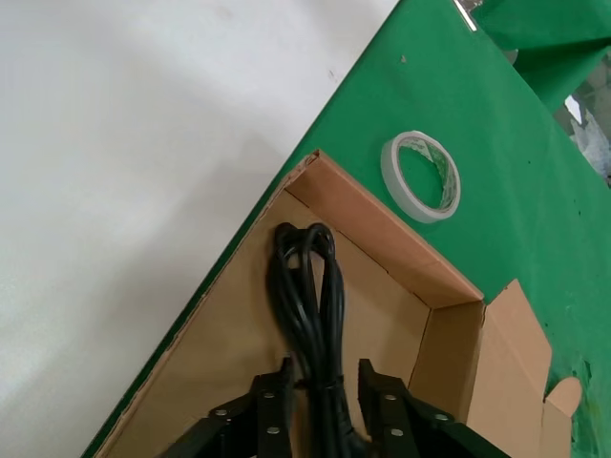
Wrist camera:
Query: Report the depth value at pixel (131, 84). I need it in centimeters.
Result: Looks like 23.7 centimeters.
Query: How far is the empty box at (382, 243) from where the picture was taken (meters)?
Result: That's 0.286 meters.
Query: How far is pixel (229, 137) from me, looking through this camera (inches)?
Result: Around 10.5 inches.
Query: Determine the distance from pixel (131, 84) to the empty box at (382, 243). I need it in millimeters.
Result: About 205 millimeters, straight-line.
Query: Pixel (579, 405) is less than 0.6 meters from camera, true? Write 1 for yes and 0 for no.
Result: 1
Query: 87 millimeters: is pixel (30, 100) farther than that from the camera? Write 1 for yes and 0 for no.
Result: 1
